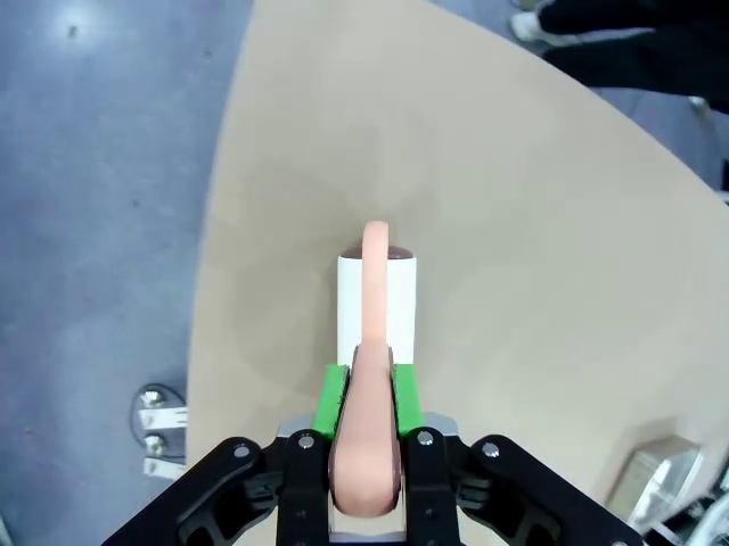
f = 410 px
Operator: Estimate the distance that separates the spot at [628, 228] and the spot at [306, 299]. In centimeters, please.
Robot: Estimated: 31.1 cm.
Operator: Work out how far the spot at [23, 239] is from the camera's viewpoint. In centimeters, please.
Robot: 80.1 cm.
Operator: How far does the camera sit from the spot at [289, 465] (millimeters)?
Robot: 103 mm from the camera.
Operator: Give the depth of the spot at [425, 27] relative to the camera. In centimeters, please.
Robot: Maybe 23.8 cm.
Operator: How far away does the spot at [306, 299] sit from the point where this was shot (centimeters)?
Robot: Depth: 25.2 cm.
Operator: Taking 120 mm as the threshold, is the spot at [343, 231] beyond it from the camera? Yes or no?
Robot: yes
